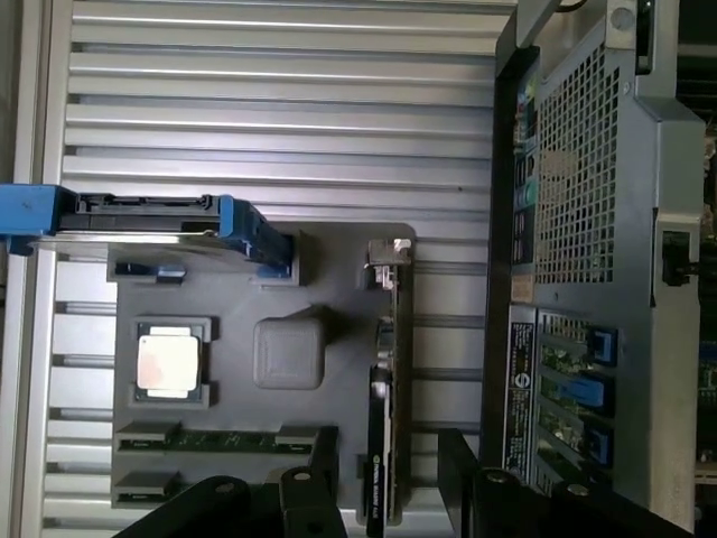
1. need distance pixel (213, 172) to the spot at pixel (214, 441)
About 196 mm.
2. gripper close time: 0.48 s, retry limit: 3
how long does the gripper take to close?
the gripper takes 0.48 s to close.
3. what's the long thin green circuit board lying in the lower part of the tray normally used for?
holding a computer's working memory
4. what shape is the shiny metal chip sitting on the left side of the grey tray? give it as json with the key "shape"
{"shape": "square"}
5. Which is further into the scene, the spot at pixel (214, 441) or the silver bracket at pixel (389, 257)?
The spot at pixel (214, 441).
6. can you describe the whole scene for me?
a grey tray holding computer parts sits on a ribbed silver metal surface, with a square chip, a green circuit board and a blue and black piece among them. on the right is an open metal computer chassis with a perforated panel and blue tabs. black gripper fingers reach in from the bottom edge.
7. Distance from the silver bracket at pixel (389, 257) to the grey fixture tray at pixel (336, 280)?
About 125 mm.
